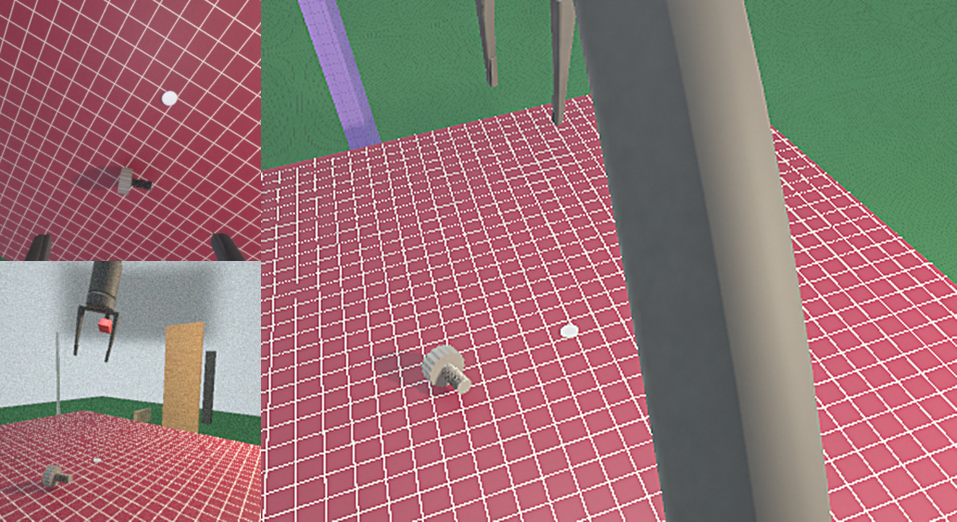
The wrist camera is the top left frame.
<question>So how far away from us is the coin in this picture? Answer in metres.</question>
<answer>0.332 m</answer>
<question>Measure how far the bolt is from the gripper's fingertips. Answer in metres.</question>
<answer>0.246 m</answer>
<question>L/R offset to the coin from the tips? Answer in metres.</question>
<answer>0.068 m to the right</answer>
